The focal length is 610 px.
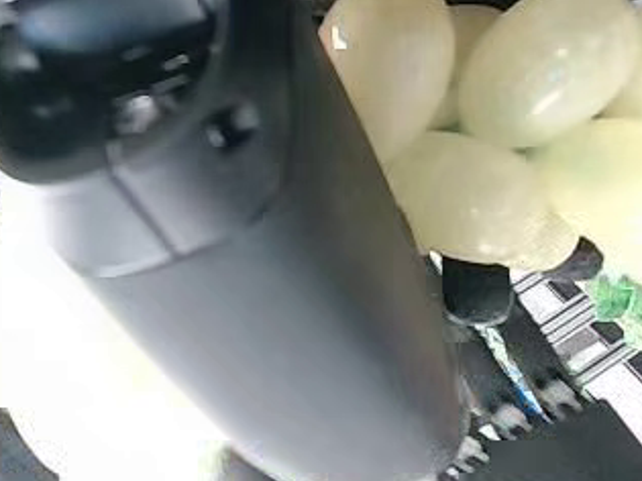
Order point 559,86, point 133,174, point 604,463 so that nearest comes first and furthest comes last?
point 133,174, point 559,86, point 604,463

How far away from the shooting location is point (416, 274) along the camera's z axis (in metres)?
0.075

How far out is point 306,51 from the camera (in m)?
0.058

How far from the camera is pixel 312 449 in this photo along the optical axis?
73 millimetres

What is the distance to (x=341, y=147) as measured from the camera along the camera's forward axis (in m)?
0.062

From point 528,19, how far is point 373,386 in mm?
57

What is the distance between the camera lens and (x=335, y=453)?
7.3 centimetres

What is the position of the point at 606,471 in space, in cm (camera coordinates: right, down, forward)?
(9.9, 8.0, 20.8)

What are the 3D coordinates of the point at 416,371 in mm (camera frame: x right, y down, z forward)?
(12, 16, 74)

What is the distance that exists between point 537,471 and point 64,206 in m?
0.212

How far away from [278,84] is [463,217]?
4.7 centimetres

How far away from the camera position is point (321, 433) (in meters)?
0.071

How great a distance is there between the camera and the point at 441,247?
97 millimetres

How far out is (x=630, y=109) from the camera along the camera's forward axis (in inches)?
3.53

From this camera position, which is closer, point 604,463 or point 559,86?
point 559,86

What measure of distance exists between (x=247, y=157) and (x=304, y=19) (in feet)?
0.053

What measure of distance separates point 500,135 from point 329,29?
3.1cm

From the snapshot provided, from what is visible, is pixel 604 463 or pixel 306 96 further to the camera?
pixel 604 463

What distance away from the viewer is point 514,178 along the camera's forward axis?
0.304 ft

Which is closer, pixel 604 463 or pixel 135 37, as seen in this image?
pixel 135 37

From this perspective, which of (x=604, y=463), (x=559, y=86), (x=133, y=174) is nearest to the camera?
(x=133, y=174)

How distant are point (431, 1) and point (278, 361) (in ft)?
0.182

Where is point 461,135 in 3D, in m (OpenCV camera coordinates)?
(0.022, -0.017, 0.094)
